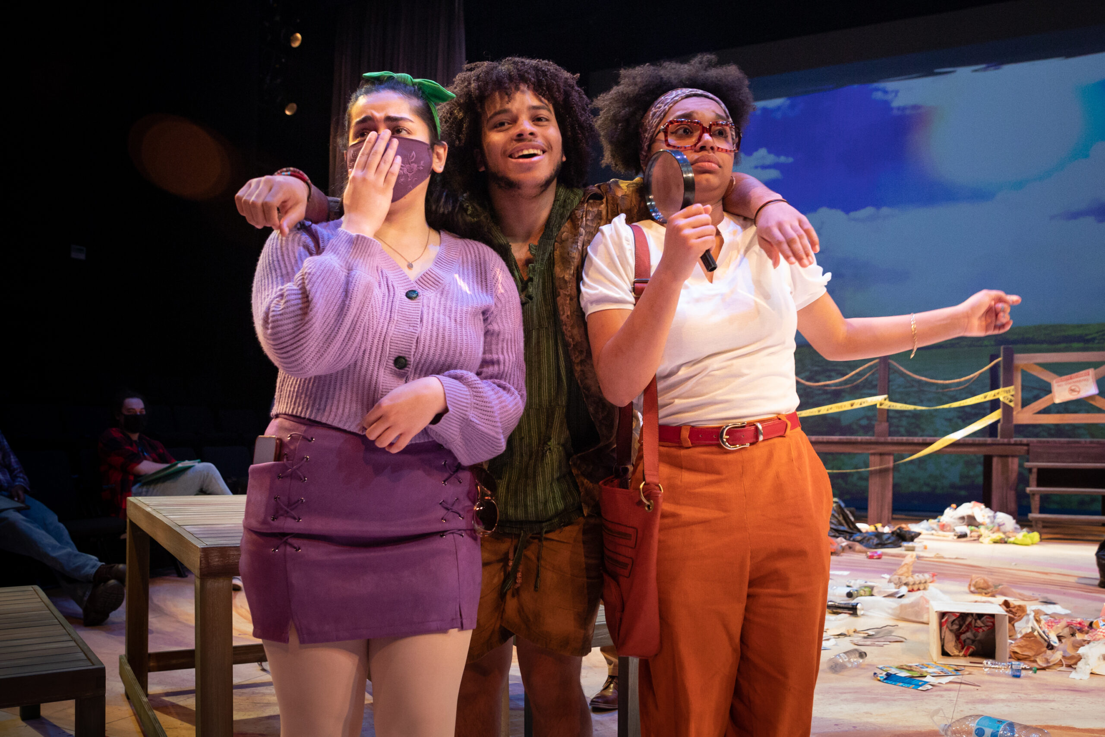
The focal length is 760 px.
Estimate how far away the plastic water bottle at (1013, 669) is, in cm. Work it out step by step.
Endpoints: (982, 665), (1036, 671)
Physical span ~ 22.3 cm
Apparent span = sqrt((1036 - 982)**2 + (671 - 665)**2) = 54 px
Depth = focal length * physical span / apparent span = 760 * 22.3 / 54 = 313.9 cm
